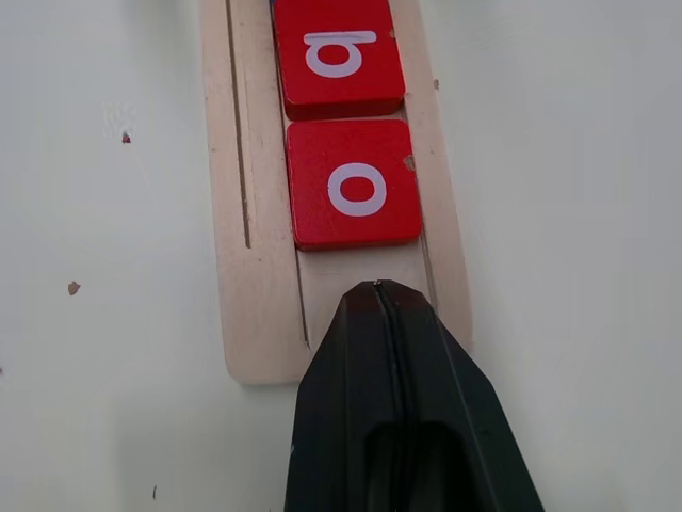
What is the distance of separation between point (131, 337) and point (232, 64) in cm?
7.3

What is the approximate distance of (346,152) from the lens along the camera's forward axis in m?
0.101

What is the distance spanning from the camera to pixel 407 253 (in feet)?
0.339

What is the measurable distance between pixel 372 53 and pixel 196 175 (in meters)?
0.054

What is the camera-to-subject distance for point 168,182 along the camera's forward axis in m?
0.108

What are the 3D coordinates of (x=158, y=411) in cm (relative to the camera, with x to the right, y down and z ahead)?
(-4.1, 3.6, 9.7)

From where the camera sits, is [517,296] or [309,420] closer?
[309,420]

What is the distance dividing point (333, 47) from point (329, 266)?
0.178 feet

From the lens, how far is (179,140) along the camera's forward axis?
11.1 cm

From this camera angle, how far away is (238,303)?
0.317 ft

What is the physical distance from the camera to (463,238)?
11.1cm

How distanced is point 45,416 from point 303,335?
0.201 feet

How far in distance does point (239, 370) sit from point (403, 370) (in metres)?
0.044

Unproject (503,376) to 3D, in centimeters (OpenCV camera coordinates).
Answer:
(4.2, 3.0, 10.6)

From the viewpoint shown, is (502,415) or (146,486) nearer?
(502,415)

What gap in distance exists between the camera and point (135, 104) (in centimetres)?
11.2

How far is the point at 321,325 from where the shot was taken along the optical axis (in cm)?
9.8

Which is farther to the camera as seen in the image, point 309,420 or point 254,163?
point 254,163

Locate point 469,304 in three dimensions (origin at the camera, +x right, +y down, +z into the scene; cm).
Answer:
(3.3, 1.2, 10.3)

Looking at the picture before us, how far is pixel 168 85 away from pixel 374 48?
0.185 ft

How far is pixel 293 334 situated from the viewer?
9.6 centimetres
